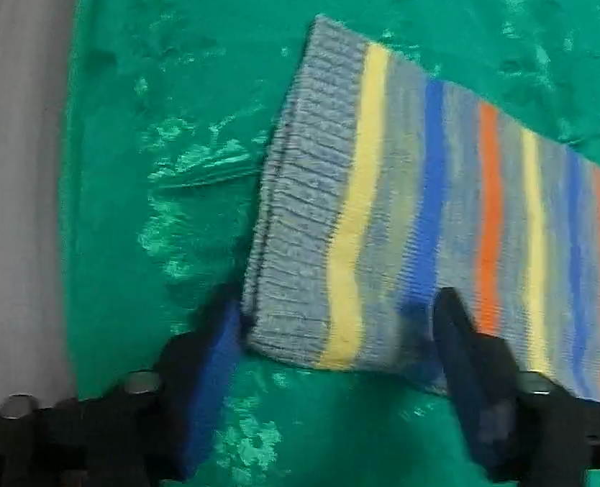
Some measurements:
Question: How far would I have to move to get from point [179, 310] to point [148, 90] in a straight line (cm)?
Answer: 6.4

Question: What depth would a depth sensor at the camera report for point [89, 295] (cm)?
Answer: 11.3

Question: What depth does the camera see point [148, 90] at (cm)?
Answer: 12.1

